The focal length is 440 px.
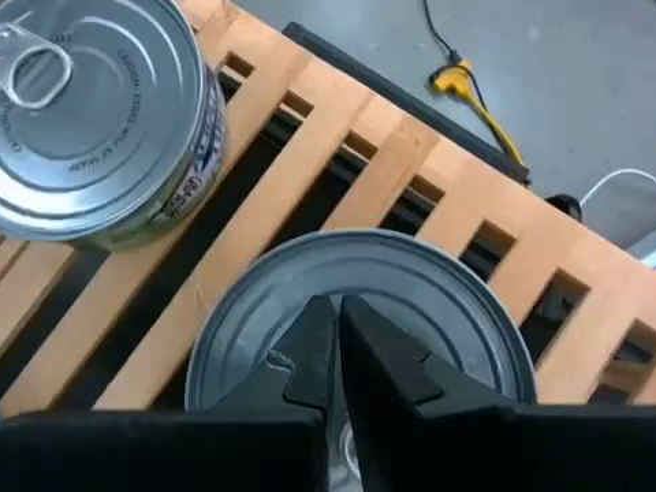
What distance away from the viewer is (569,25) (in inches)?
48.50

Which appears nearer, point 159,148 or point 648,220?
point 159,148

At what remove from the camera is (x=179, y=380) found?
14.9cm

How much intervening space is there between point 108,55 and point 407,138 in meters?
0.098

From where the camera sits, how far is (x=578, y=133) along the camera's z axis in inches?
46.53

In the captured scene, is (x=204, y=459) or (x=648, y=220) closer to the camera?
(x=204, y=459)

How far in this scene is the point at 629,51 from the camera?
1.213 m

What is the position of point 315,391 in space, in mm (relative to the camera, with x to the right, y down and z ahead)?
(-2, 20, 62)

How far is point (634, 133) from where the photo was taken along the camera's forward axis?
117.6 centimetres

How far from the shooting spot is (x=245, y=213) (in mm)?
150

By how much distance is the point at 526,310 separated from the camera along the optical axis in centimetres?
14.4

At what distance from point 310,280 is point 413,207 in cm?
5.4

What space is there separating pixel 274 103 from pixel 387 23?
1.247 metres

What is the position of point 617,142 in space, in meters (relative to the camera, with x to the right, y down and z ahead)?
(0.739, -0.265, 1.173)

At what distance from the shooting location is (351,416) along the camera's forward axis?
0.301 ft

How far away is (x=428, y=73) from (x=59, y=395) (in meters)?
1.249

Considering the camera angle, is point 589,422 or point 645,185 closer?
point 589,422
